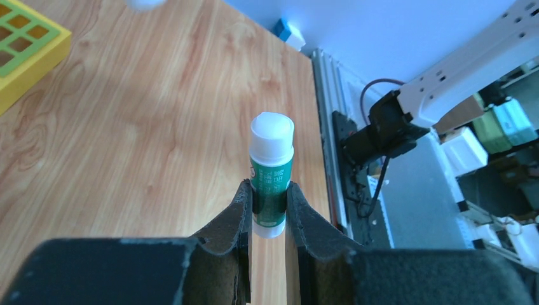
(1) Tell me the width of the green glue stick in the real world. Reply in plain English.
Solution: The width across the green glue stick works out to 0.7in.
(2) Checking: how far is the green glue stick from my camera right now? Reply in plain English.
Solution: The distance from the camera to the green glue stick is 4.5in.
